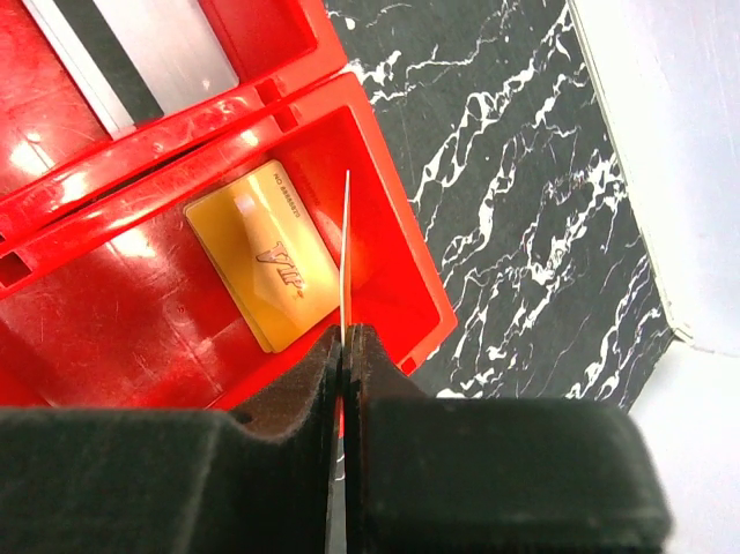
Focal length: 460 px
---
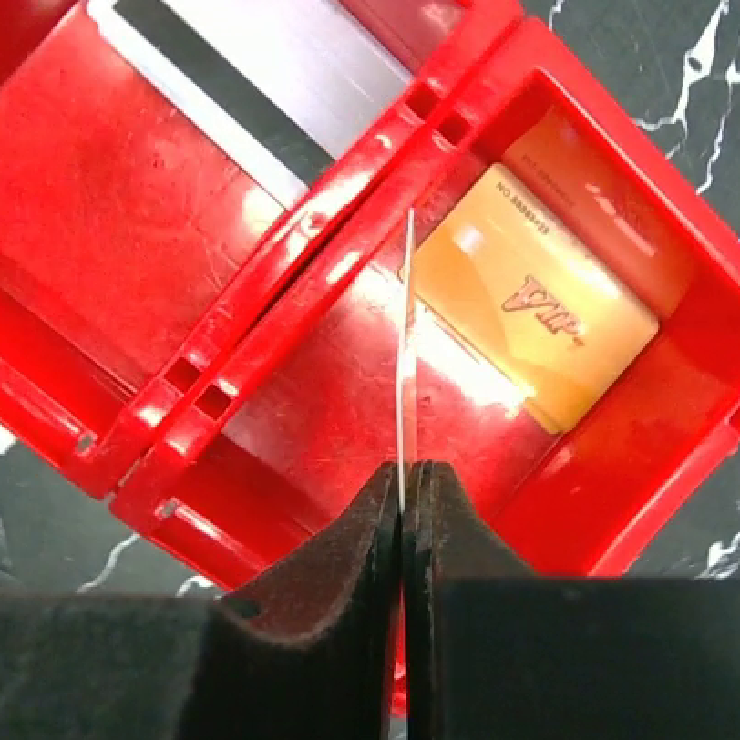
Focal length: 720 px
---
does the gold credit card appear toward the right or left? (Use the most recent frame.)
right
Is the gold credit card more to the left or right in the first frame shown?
left
